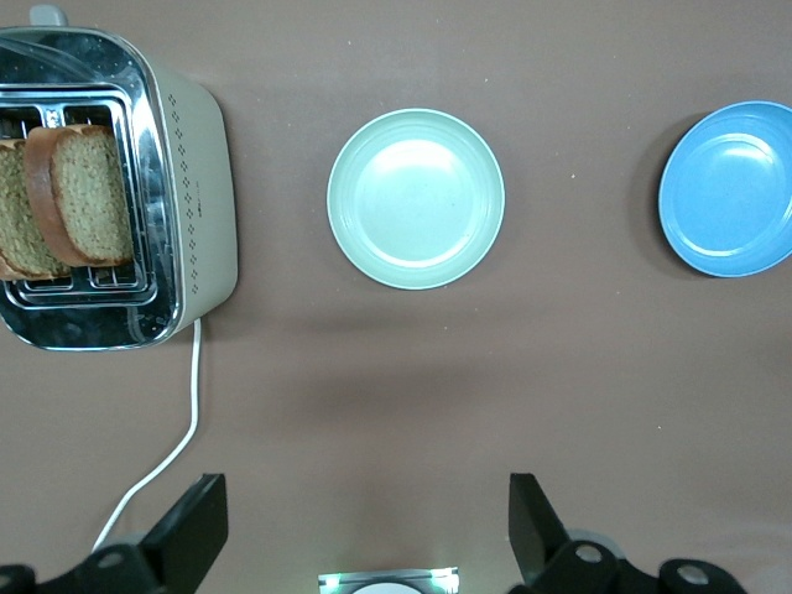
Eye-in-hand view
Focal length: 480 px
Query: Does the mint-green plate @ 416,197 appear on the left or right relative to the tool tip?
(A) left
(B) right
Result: (B)
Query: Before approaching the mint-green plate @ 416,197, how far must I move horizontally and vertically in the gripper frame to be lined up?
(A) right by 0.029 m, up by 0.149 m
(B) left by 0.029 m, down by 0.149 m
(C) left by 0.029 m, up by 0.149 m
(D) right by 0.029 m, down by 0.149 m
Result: (A)
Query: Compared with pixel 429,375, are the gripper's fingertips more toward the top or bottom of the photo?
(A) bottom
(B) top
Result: (A)
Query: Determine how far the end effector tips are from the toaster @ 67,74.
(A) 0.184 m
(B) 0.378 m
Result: (B)
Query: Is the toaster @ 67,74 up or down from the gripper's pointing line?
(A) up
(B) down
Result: (A)
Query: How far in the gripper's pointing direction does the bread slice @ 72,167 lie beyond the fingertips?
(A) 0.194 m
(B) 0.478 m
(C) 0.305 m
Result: (A)
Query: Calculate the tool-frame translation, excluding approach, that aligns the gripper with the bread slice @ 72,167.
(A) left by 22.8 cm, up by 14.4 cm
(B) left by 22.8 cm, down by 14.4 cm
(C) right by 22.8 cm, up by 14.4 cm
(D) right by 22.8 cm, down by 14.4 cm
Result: (A)
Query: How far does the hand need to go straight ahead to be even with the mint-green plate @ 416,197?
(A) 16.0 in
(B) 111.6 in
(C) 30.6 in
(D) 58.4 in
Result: (A)
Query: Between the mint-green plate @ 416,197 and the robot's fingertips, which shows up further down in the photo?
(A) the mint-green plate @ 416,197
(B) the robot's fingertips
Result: (B)
